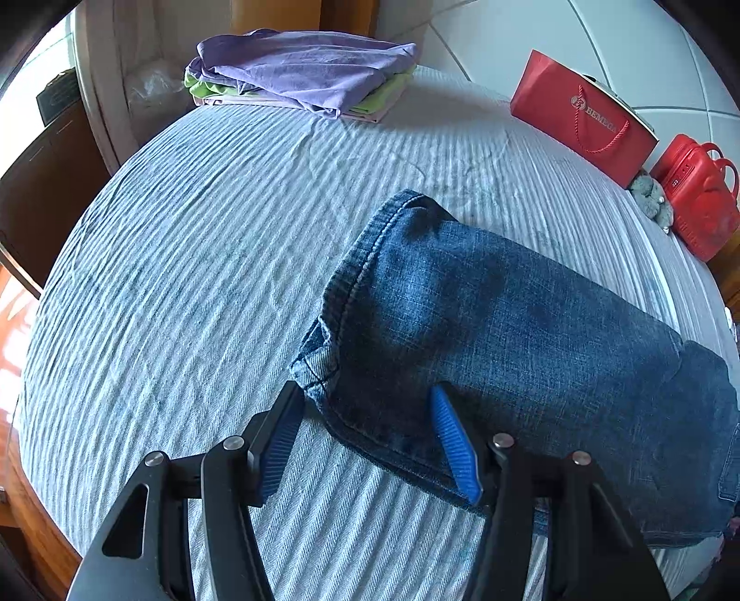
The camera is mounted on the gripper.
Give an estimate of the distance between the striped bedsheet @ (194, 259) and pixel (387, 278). About 11.5 cm.
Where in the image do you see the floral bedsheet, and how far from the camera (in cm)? Can't see any floral bedsheet.
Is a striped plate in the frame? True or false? False.
